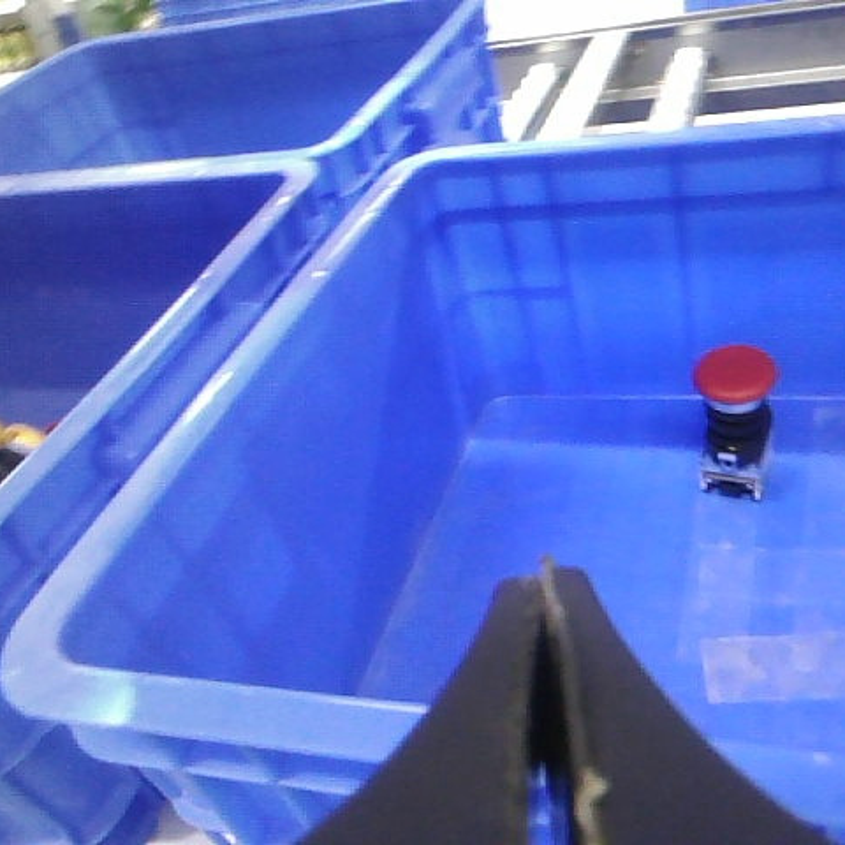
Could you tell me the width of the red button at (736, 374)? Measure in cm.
3.7 centimetres
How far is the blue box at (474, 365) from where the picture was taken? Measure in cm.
51.5 centimetres
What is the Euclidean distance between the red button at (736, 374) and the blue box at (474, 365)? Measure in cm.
17.1 centimetres
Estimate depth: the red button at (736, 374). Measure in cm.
40.2 centimetres
